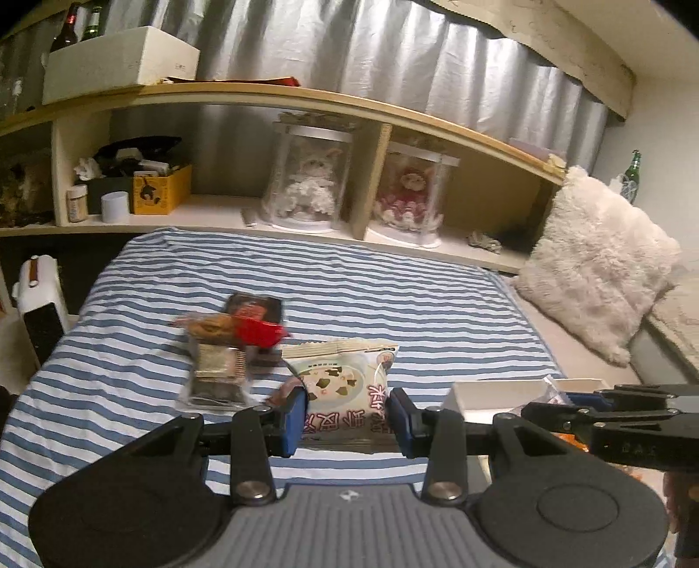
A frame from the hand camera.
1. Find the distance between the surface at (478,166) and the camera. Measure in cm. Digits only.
84.7
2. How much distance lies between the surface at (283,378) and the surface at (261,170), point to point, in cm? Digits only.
66.8
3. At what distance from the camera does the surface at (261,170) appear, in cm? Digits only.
80.2
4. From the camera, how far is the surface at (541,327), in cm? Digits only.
62.1
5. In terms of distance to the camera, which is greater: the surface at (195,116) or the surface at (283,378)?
surface at (195,116)
